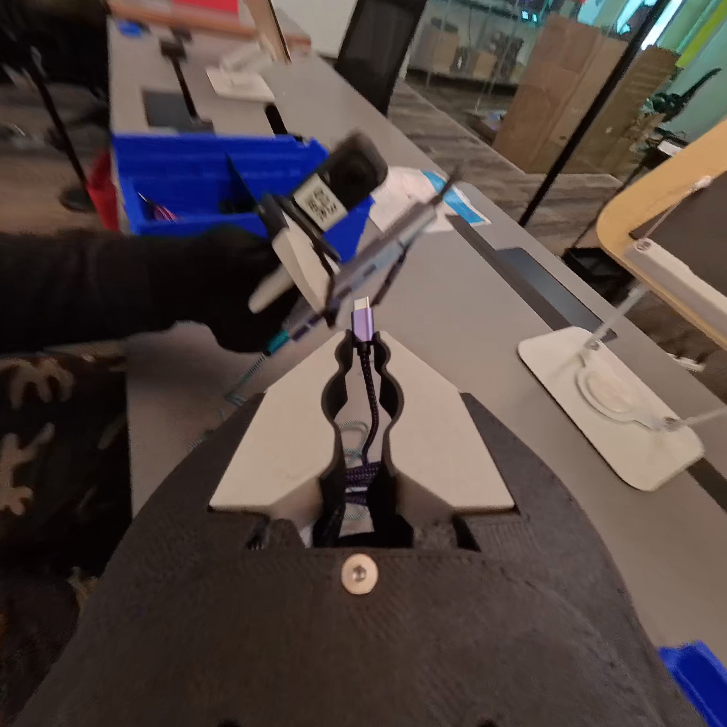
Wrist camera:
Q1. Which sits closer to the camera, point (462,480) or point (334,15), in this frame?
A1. Point (462,480).

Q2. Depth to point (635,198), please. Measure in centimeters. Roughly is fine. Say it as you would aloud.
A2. Thirty-four centimetres.

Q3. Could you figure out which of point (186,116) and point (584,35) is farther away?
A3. Point (584,35).

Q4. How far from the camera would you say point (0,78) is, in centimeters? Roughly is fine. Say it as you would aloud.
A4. One hundred thirty-one centimetres.

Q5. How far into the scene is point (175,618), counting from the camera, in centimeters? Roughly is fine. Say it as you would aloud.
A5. Four centimetres.

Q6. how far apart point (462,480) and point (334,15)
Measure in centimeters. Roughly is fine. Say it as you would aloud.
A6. Five hundred seventy-one centimetres.

